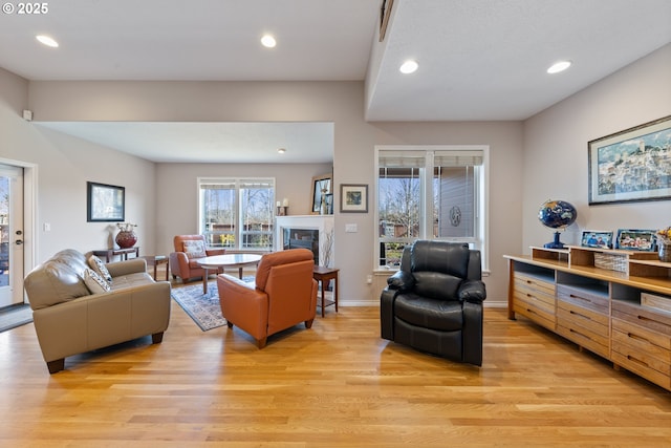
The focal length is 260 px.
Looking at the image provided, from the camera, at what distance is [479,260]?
8.64ft

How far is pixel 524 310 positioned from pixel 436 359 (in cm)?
147

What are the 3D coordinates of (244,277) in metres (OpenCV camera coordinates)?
(-1.89, 1.11, 5.40)

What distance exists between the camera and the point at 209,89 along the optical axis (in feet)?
11.6

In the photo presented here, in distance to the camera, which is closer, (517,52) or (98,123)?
(517,52)

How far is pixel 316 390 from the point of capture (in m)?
1.89

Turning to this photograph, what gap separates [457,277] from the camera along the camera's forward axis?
2.67m

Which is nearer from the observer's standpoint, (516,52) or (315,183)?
(516,52)

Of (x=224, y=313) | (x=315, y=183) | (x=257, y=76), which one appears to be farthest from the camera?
(x=315, y=183)

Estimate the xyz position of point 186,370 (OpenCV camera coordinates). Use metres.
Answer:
(-1.22, 1.20, 2.12)

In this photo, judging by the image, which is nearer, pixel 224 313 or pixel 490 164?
pixel 224 313

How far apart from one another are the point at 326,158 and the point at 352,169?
7.08 feet

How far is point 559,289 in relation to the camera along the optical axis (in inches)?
100

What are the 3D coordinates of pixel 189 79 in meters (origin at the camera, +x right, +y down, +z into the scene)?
(-1.97, -1.95, 3.49)

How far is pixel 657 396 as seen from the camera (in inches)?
71.9

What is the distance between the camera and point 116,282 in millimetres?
3131

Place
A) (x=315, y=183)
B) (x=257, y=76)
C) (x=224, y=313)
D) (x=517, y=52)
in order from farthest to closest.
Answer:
1. (x=315, y=183)
2. (x=257, y=76)
3. (x=224, y=313)
4. (x=517, y=52)

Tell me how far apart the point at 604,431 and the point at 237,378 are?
2.41 meters

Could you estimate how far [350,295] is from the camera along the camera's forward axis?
11.9ft

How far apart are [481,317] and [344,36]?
2.96 m

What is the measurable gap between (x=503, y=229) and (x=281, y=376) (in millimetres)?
3400

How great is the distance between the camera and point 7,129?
329 cm

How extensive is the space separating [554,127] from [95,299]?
510cm
